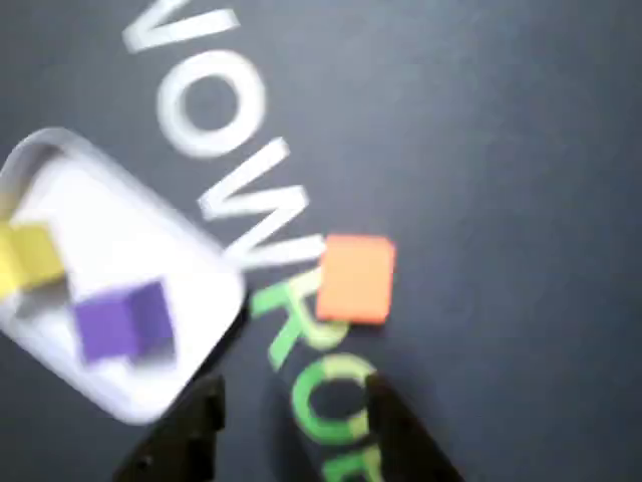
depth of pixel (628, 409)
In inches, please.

The depth is 5.9 in.

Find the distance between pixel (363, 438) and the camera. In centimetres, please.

Approximately 16.4 cm.

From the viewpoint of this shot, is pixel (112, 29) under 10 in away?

yes

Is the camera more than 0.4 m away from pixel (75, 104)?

no

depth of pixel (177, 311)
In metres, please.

Depth: 0.158 m.

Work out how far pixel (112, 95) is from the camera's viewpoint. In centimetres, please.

14.4 cm.

